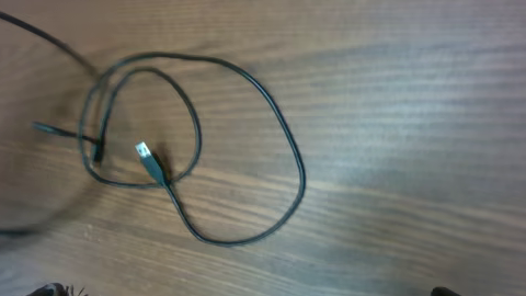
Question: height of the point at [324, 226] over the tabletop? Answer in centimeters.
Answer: 0.0 cm

